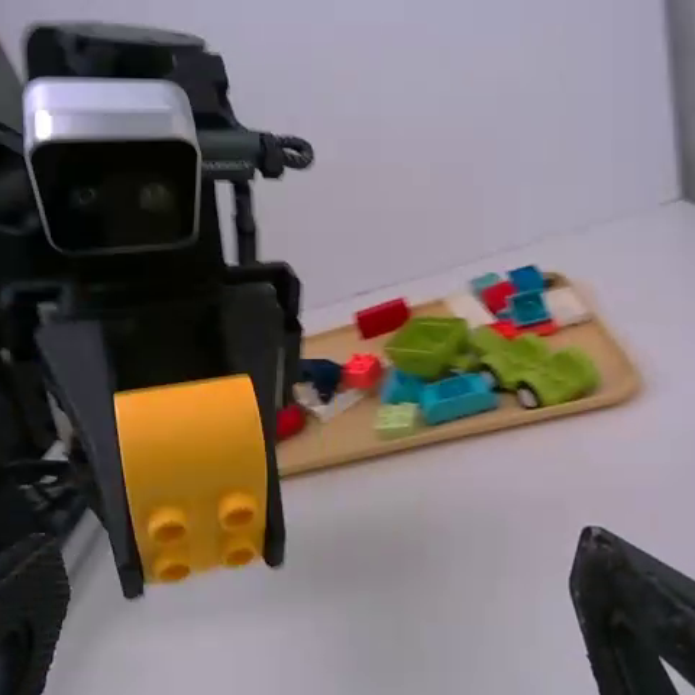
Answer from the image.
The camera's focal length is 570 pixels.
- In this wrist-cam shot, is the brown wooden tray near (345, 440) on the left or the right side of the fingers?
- right
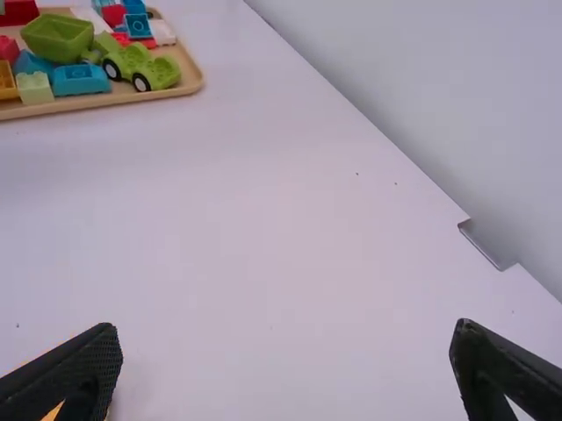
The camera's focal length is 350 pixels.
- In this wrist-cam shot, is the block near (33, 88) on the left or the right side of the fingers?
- left
